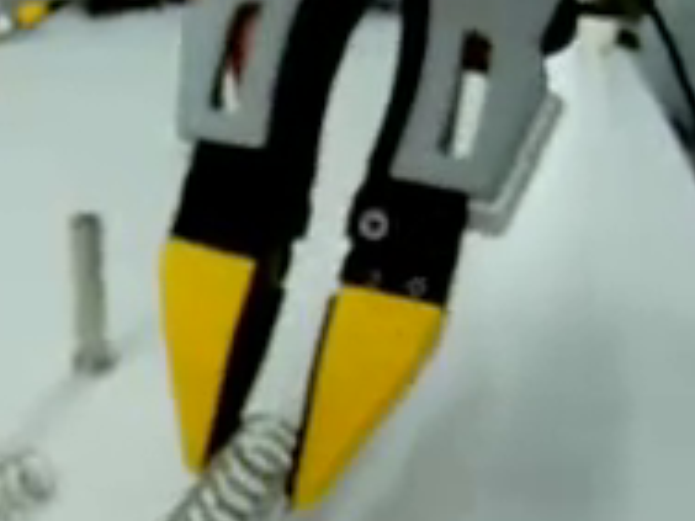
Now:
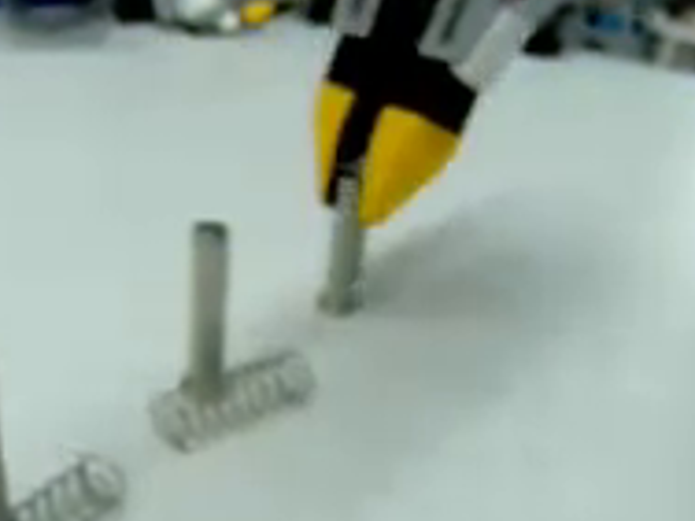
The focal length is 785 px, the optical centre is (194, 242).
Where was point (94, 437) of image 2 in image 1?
out of view
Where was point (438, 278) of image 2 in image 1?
hidden
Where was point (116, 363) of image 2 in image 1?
out of view
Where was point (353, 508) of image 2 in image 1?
out of view
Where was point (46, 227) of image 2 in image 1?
out of view
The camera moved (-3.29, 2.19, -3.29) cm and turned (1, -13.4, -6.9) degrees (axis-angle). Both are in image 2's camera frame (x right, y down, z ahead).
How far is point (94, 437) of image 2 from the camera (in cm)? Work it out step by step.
Match in image 1: out of view, so can't triangulate
Depth by eye ≈ 22.9 cm
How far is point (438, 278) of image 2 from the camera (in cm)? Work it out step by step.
Match in image 1: hidden, so can't triangulate
Depth by eye ≈ 35.0 cm
